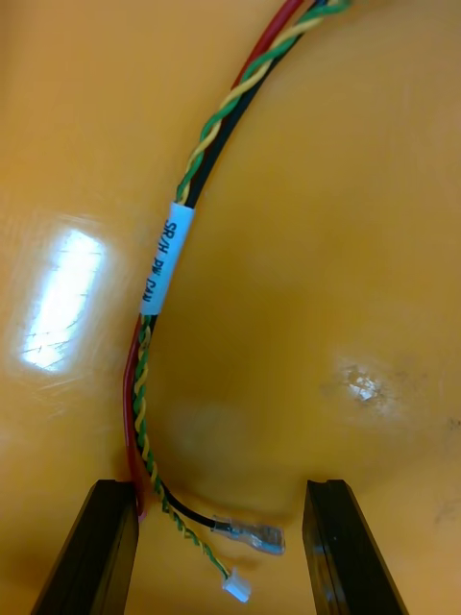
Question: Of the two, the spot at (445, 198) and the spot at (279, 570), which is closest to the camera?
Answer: The spot at (445, 198)

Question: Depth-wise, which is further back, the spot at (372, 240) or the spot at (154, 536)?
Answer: The spot at (154, 536)

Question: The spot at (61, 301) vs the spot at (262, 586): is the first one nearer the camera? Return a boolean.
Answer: True

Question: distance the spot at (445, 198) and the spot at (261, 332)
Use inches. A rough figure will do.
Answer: 2 inches

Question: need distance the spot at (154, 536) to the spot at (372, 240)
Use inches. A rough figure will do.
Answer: 4 inches

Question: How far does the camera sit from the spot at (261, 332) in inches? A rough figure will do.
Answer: 3 inches

